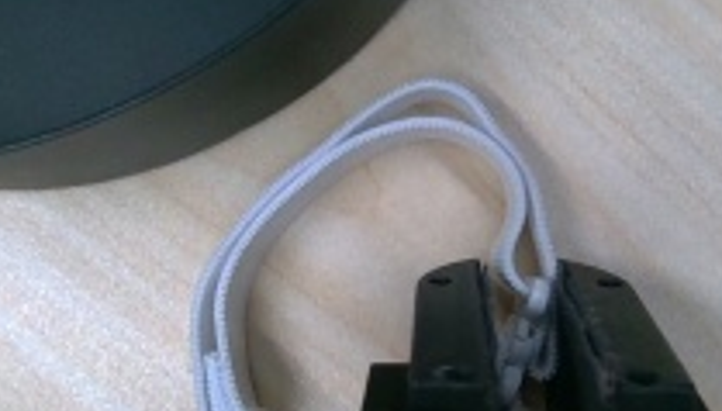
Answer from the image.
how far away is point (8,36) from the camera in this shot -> 0.119 m
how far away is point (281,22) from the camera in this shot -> 0.089 m
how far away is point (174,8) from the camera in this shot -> 0.116 m
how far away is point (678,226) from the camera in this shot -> 0.109 m
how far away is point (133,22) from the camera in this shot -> 0.117 m
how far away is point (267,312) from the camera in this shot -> 0.115 m
